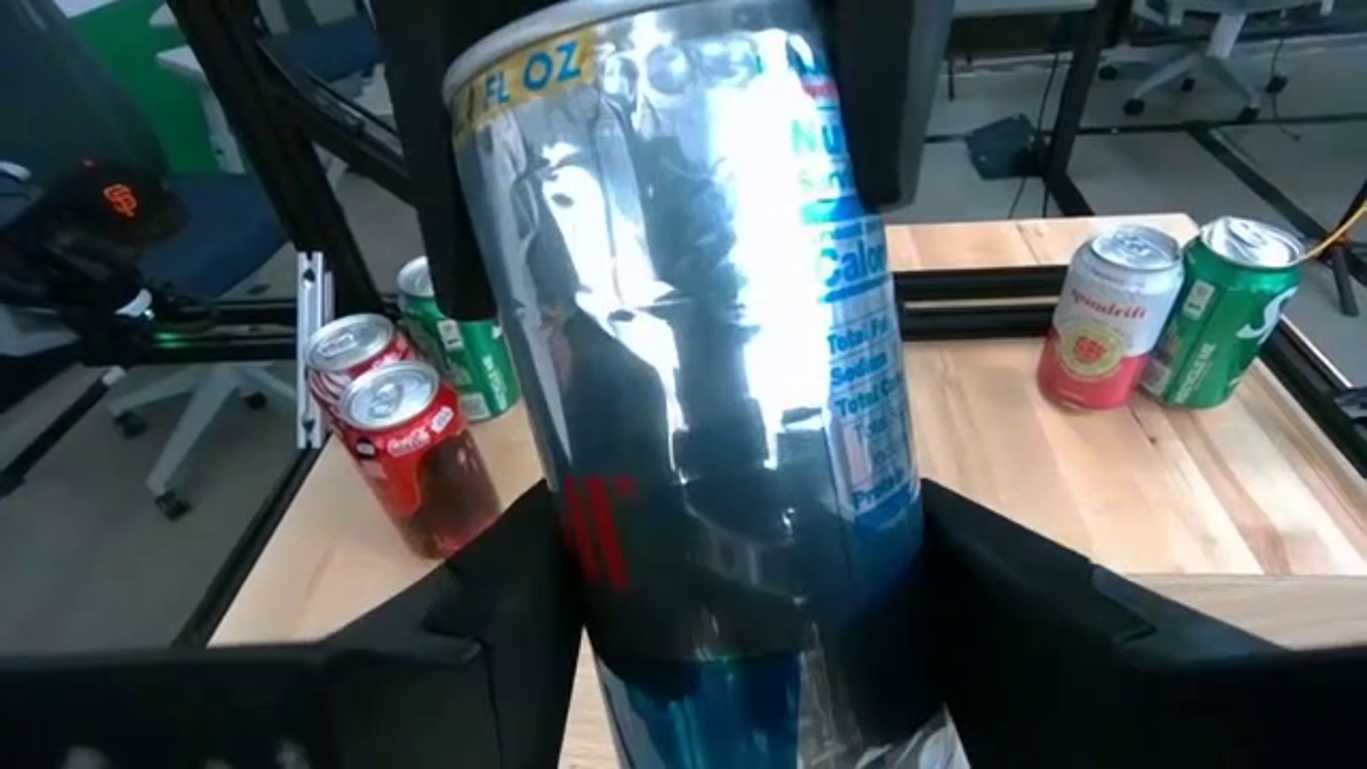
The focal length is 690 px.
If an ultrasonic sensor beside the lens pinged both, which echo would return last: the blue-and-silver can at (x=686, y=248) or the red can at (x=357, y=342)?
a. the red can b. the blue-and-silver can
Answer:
a
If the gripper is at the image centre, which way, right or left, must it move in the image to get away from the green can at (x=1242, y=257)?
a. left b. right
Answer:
a
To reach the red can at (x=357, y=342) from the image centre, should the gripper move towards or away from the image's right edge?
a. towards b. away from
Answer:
b
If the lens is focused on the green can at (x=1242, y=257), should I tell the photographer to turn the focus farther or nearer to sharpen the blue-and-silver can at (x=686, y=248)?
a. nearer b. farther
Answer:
a
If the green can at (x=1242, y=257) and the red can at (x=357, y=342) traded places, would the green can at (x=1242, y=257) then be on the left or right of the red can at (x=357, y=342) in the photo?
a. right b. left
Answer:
b
